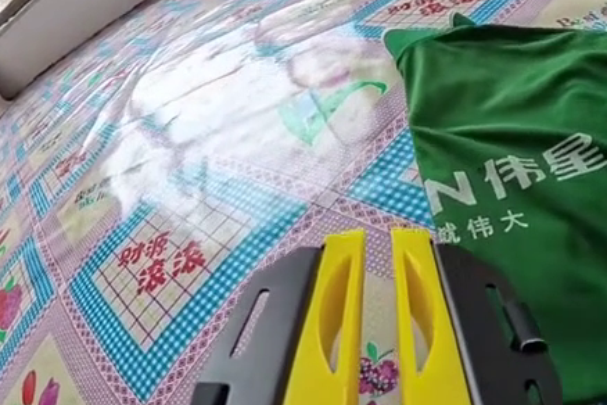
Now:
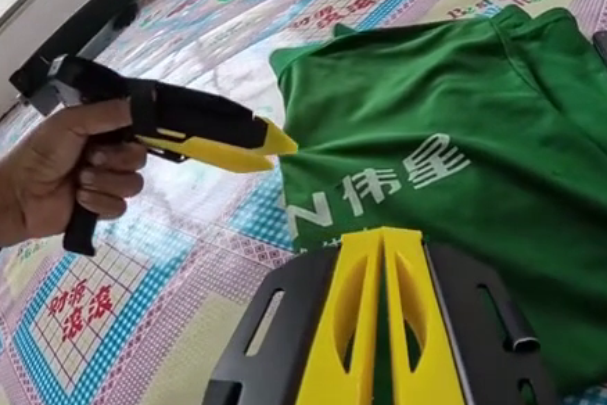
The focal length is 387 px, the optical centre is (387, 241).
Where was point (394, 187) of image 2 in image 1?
[539, 176]
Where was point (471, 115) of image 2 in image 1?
[603, 121]
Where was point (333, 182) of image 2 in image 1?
[473, 163]
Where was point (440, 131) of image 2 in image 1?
[578, 130]
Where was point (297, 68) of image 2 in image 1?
[420, 50]
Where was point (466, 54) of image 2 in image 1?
[593, 64]
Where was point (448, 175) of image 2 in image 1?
[588, 172]
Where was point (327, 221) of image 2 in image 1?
[471, 200]
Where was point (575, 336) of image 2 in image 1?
out of view
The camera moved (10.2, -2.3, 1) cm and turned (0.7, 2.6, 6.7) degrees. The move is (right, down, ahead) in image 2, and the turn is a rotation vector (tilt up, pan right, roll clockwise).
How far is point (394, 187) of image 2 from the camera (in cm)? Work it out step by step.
In image 1: (539, 176)
Lens distortion: too large to triangulate
Depth ~ 31.6 cm
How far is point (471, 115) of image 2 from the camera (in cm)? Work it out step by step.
In image 1: (603, 121)
Lens distortion: too large to triangulate
Depth ~ 32.1 cm
